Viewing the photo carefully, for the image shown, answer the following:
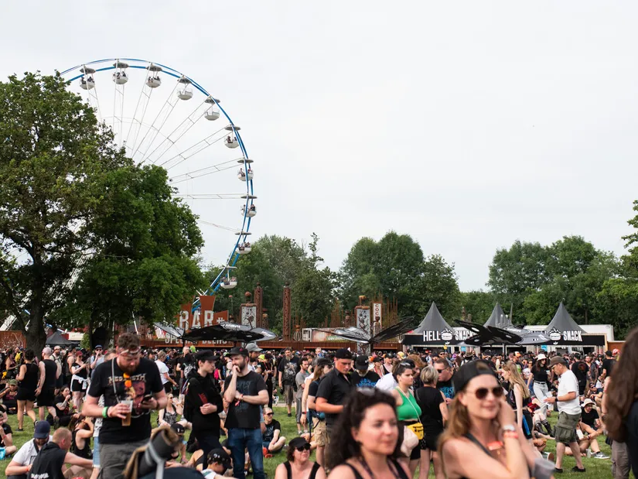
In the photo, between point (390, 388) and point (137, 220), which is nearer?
point (390, 388)

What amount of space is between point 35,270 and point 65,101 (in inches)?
288

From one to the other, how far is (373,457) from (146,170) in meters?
33.6

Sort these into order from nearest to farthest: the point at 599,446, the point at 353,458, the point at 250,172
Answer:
the point at 353,458 < the point at 599,446 < the point at 250,172

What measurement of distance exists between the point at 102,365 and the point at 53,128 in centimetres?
2650

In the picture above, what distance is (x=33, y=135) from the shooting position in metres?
30.2

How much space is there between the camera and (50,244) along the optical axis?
30.8 metres

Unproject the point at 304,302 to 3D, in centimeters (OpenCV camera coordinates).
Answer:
(-134, 574, 6605)

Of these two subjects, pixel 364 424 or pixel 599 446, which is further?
pixel 599 446

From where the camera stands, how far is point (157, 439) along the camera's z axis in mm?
2721

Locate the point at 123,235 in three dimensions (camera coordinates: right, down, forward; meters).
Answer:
(-8.75, -0.17, 32.46)

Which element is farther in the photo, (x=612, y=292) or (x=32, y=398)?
(x=612, y=292)

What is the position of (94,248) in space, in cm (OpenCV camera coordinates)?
(-998, 38, 3228)

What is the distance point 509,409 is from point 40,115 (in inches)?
1194

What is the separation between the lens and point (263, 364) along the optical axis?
820 inches

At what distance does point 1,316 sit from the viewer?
3430 centimetres

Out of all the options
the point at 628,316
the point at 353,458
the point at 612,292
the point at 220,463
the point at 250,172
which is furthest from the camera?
the point at 628,316

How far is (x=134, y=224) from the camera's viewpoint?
31940 mm

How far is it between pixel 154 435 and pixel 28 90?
3111 centimetres

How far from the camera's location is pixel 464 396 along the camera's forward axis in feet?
11.1

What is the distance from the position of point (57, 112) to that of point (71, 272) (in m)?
7.05

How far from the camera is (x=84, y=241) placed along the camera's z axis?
3193 cm

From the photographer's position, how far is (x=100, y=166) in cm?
2988
